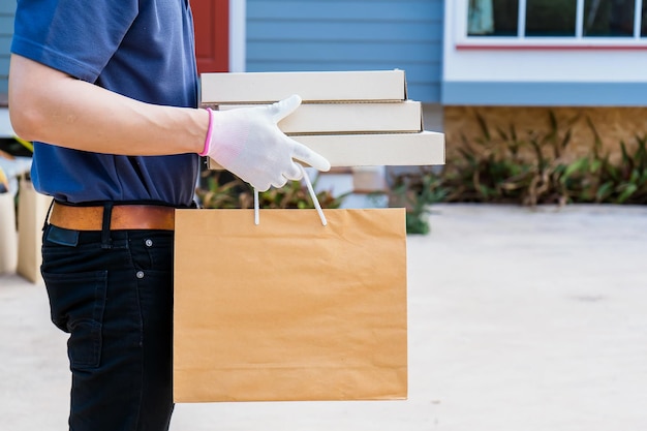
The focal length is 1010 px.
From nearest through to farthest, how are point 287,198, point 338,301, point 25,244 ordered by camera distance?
point 338,301 < point 25,244 < point 287,198

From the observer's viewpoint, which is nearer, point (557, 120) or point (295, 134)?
point (295, 134)

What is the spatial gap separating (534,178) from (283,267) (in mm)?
7820

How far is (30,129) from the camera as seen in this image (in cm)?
148

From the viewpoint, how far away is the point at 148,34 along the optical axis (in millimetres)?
1584

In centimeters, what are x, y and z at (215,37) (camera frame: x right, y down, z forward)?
(-94, -154, 877)

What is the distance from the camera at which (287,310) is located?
1619 millimetres

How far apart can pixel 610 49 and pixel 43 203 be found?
5.73 metres

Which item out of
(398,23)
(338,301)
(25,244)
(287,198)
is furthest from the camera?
(398,23)

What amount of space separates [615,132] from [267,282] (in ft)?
29.0

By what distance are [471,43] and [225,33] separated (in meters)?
2.21

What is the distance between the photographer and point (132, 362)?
1654 millimetres

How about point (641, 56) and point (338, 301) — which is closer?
point (338, 301)

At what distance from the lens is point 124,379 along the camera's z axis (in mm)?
1655

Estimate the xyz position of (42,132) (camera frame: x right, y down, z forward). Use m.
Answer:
(-0.41, -0.12, 1.47)

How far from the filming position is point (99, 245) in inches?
65.1

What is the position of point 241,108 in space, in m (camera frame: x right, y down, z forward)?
(-0.13, -0.18, 1.65)

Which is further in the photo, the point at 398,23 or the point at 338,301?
the point at 398,23

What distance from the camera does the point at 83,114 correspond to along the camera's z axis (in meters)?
1.47

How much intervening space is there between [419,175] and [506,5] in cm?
181

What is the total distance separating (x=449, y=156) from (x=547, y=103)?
1104 mm

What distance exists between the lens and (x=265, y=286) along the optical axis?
161 centimetres

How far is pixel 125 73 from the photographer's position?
161 cm
